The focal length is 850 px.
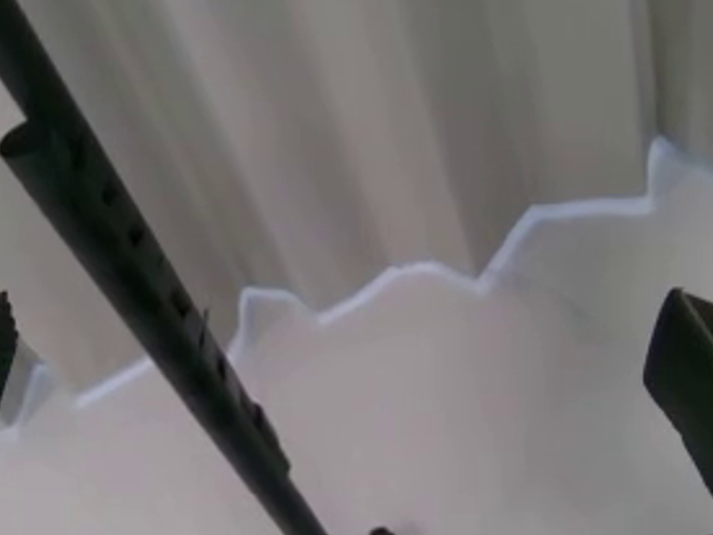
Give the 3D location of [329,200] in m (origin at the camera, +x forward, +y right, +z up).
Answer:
(1.029, -0.036, 0.079)

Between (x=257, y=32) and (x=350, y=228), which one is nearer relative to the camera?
(x=257, y=32)

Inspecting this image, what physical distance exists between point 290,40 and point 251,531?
573 millimetres

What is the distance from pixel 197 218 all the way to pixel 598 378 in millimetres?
518

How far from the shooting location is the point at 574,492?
94.5cm

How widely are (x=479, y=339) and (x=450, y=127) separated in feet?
0.945

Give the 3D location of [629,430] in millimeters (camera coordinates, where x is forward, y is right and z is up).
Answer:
(978, 307, -188)

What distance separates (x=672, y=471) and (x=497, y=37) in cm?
50.5

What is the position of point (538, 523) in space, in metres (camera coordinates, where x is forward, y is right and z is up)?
(0.932, 0.200, -0.285)

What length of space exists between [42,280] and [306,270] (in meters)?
0.333

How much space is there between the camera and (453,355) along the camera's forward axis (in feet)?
3.605

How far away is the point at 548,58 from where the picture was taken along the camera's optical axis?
973 millimetres

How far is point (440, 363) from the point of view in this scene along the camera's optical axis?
3.599ft

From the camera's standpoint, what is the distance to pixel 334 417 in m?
1.081

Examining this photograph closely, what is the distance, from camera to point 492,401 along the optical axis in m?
1.045

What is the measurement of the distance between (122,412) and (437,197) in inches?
20.59

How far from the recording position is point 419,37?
0.894m

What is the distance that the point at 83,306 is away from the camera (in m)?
1.044

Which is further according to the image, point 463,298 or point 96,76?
point 463,298

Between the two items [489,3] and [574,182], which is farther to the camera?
[574,182]

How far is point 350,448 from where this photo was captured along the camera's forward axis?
1.049m
